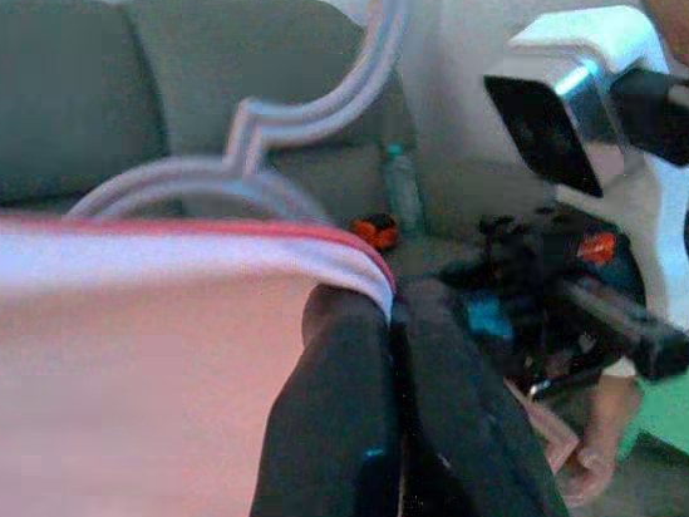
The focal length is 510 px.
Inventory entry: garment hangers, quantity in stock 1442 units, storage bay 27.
Question: Can you tell how far point column 606, row 146 is from the camera (metres)? Answer in JSON.
Answer: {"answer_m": 0.142}

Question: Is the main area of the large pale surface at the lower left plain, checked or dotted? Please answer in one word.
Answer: Plain

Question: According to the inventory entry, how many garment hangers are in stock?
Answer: The inventory entry lists 1442 units in stock.

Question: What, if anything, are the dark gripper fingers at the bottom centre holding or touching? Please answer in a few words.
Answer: Pale fabric with a red edge

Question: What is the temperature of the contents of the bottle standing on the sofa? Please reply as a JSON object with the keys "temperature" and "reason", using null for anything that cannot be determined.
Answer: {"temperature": null, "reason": "The temperature of the contents cannot be determined from a photo."}

